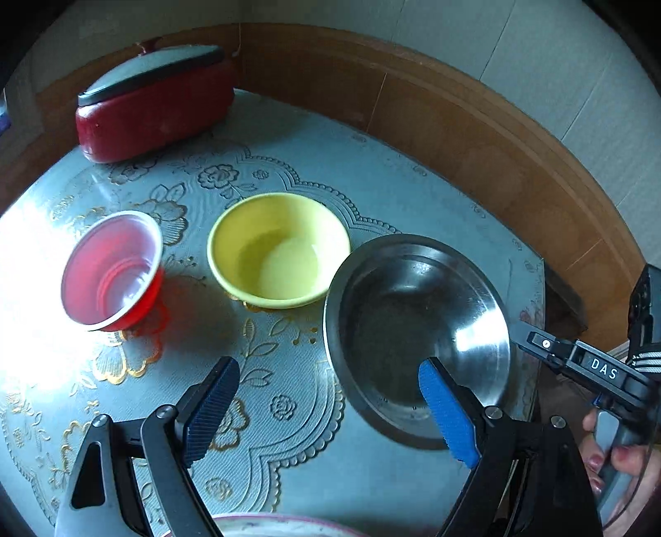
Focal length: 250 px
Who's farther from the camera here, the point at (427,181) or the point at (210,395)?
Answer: point at (427,181)
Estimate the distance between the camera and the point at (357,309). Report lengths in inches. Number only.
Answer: 9.1
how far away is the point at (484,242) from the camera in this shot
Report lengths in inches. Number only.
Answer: 13.6
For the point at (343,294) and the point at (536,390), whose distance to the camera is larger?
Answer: point at (536,390)
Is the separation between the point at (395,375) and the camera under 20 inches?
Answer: Yes.
